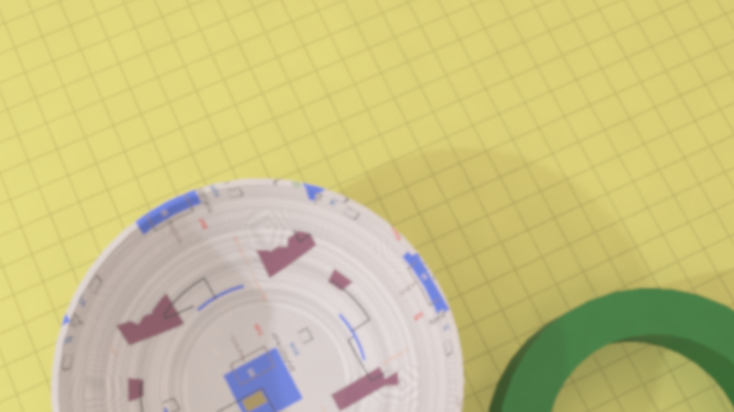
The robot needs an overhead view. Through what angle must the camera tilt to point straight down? 16°
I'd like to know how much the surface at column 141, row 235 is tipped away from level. 70°
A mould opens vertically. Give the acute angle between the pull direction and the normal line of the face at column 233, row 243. 52°
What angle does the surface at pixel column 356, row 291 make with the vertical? 41°
